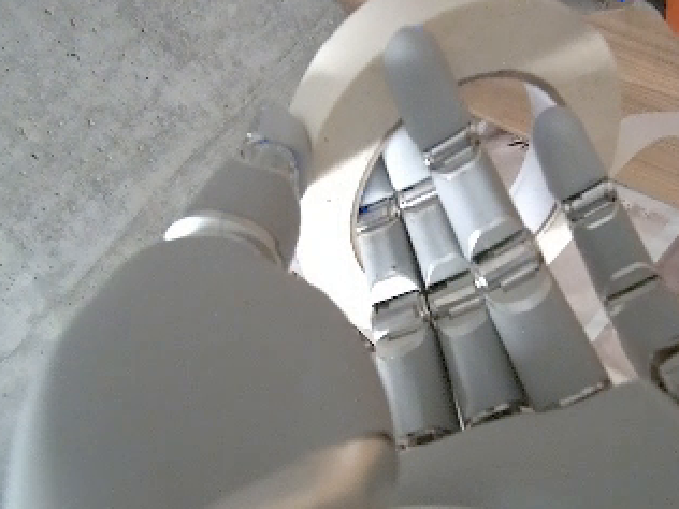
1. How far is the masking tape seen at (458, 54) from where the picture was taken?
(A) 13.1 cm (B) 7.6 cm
A
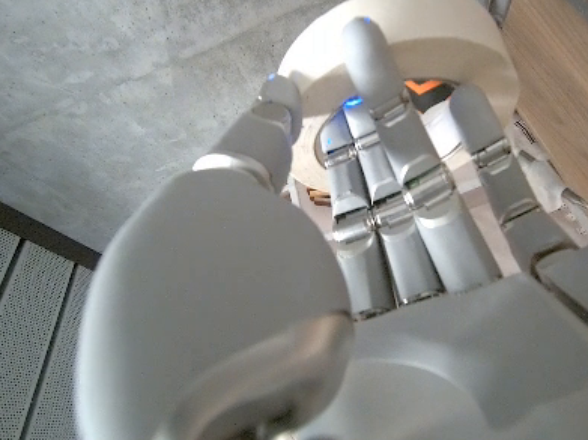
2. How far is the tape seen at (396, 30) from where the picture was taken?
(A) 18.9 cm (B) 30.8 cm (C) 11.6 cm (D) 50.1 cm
C
